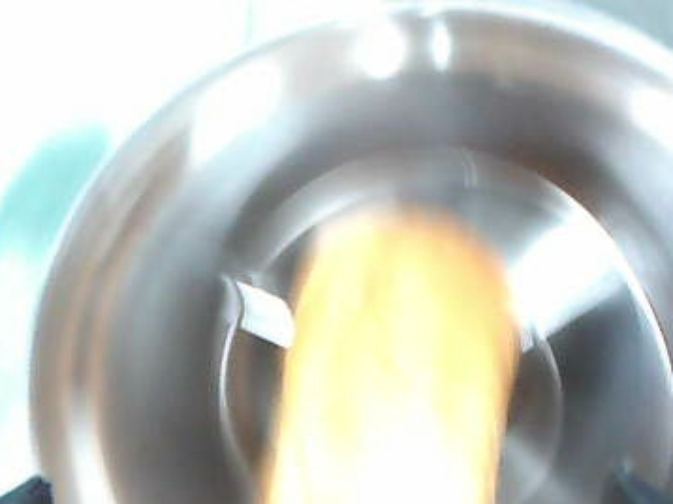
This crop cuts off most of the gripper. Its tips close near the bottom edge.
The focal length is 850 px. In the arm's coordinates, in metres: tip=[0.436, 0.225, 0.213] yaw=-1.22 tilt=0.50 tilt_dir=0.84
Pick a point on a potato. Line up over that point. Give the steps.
Potato: pixel (384, 433)
Spot straight below the gripper: (385, 464)
Error right in the picture ≈ -0.001 m
Error up in the picture ≈ 0.007 m
Picture right, in the arm's axes = (cos(yaw), sin(yaw)) = (cos(-1.22), sin(-1.22)) = (0.344, -0.939)
Picture up, in the arm's axes = (-sin(yaw), cos(yaw)) = (0.939, 0.344)
Move = error right * picture right + error up * picture up = -0.001 * (0.344, -0.939) + 0.007 * (0.939, 0.344) = (0.006, 0.003) m
Goal = tip + move = (0.436, 0.225) + (0.006, 0.003) = (0.442, 0.228) m
Distance to move = sqrt(0.006^2 + 0.003^2) = 0.007 m
Lined up already (within 0.02 m)? 0.007 < 0.02, so yes
